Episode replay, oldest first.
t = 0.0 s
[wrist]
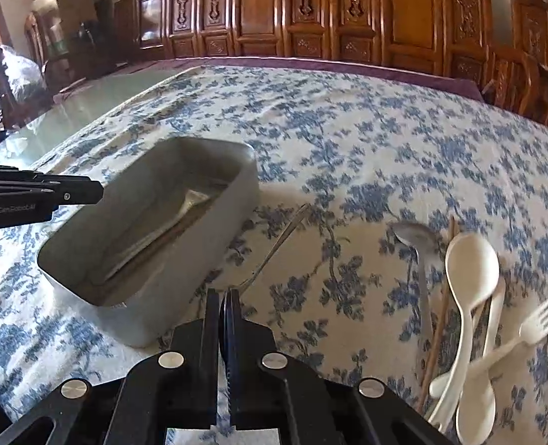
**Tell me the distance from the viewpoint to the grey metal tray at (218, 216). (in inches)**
approximately 9.4 in

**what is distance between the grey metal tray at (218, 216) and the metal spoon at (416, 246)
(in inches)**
approximately 7.0 in

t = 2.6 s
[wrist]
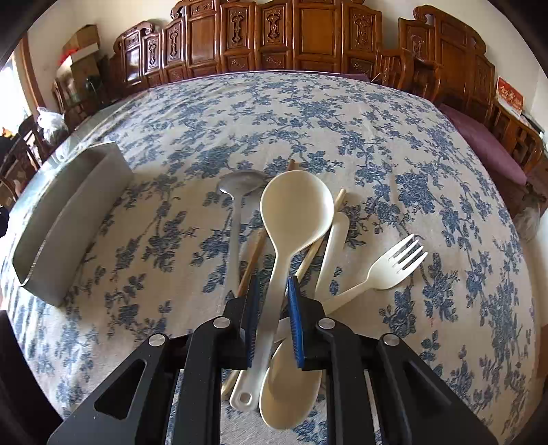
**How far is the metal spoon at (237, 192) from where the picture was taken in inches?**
approximately 7.6 in

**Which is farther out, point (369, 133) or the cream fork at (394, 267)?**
point (369, 133)

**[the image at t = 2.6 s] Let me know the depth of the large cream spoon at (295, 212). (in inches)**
approximately 6.1 in

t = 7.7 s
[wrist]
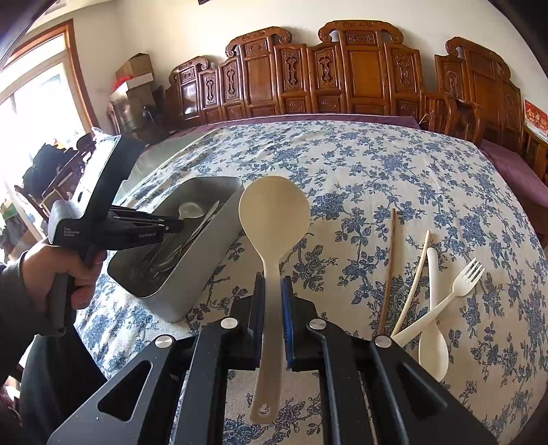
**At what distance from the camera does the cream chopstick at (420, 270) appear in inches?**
approximately 7.1 in

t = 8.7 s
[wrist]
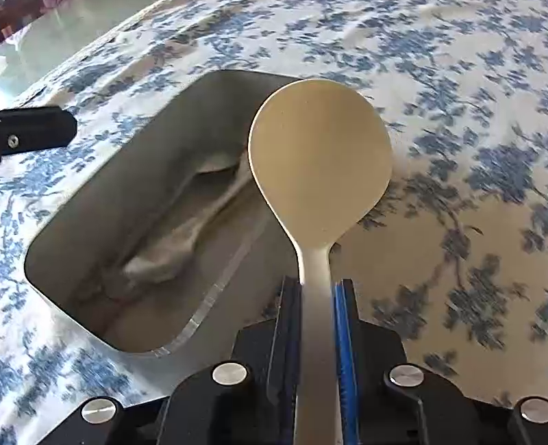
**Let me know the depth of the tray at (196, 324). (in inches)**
approximately 6.6 in

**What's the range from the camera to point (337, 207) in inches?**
approximately 5.8 in

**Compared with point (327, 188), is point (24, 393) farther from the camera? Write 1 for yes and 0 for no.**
1

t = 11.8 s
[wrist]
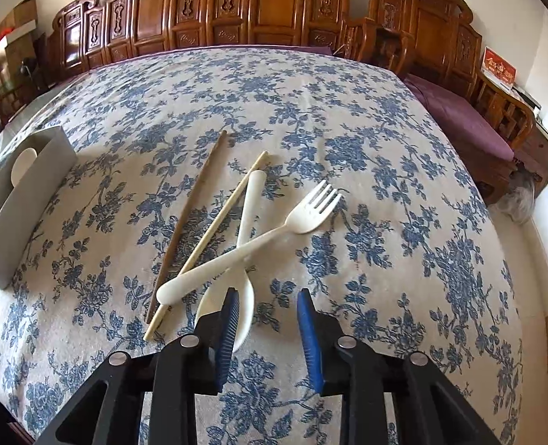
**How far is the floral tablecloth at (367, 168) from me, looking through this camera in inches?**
approximately 9.1 in

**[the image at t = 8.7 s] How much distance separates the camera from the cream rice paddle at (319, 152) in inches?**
approximately 5.9 in

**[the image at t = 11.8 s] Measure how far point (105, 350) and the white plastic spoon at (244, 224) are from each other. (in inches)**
approximately 5.4 in

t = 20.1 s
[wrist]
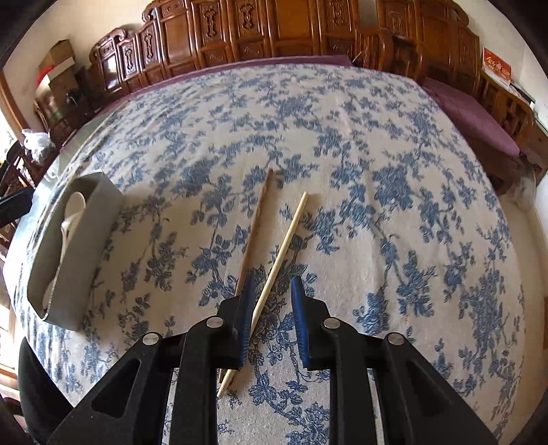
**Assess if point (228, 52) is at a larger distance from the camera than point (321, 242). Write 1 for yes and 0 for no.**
1

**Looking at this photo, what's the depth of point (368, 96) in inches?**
approximately 12.1 in

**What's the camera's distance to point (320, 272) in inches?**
approximately 6.4 in

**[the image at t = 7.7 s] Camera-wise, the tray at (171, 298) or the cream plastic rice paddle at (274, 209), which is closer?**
the cream plastic rice paddle

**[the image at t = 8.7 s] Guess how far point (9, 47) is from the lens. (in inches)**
approximately 25.8 in

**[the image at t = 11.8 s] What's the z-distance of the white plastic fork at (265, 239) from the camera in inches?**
approximately 6.5 in

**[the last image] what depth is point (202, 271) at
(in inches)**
approximately 6.9 in

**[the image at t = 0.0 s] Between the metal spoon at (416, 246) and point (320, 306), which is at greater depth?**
the metal spoon at (416, 246)

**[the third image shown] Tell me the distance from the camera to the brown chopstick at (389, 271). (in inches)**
approximately 7.7 in

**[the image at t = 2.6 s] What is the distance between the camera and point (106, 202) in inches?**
approximately 7.4 in

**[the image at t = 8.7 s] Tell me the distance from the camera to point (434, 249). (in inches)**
approximately 9.2 in

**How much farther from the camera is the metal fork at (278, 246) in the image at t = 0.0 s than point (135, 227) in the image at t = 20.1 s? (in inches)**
2.3 in

